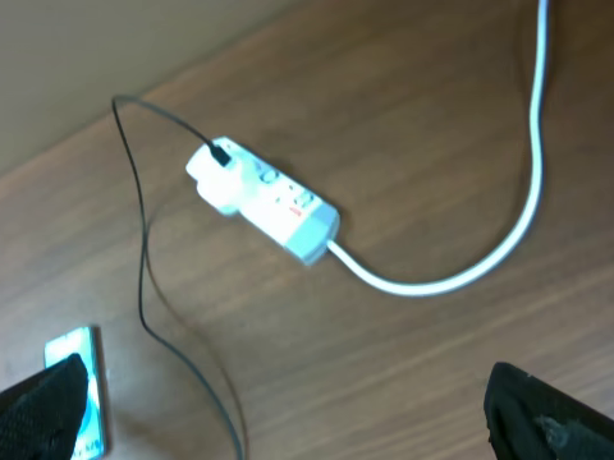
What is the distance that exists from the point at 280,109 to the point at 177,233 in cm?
21.0

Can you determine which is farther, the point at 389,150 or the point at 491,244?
the point at 389,150

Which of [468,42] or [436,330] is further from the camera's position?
[468,42]

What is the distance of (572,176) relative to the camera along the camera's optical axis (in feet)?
1.356

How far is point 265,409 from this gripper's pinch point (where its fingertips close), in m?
0.334

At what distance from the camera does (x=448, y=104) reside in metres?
0.483

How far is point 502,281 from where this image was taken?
1.279ft

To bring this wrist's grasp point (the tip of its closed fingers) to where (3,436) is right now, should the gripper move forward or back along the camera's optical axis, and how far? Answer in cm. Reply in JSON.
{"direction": "back", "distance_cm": 2.9}

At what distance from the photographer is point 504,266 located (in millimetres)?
395

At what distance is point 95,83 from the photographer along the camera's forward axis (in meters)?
0.593

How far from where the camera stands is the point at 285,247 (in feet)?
1.471

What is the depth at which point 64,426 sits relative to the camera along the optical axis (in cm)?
8.3

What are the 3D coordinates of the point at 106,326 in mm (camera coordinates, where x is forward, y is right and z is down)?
(479, -237, 115)

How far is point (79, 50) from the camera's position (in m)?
0.545

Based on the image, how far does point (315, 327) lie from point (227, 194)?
0.168 metres

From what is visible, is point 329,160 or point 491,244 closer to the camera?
point 491,244

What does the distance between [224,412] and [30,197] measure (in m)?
0.457

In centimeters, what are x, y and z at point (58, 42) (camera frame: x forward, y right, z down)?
(52.6, -32.8, -24.7)

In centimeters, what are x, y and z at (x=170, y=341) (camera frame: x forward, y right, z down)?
(45.0, -15.0, 12.3)

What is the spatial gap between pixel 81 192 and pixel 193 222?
0.673 ft

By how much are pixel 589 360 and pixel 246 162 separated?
363 mm

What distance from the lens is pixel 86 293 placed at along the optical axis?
0.507m

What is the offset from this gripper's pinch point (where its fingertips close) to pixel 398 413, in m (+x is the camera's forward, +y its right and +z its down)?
(0.273, 0.085, 0.127)

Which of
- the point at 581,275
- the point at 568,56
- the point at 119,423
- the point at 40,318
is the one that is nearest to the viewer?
the point at 581,275

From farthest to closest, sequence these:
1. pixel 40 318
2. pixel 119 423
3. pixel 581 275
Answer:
1. pixel 40 318
2. pixel 119 423
3. pixel 581 275

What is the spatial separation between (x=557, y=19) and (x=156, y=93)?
53.9 centimetres

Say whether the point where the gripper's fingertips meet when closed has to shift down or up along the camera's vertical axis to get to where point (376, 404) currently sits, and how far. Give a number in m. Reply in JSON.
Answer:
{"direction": "down", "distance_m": 0.122}
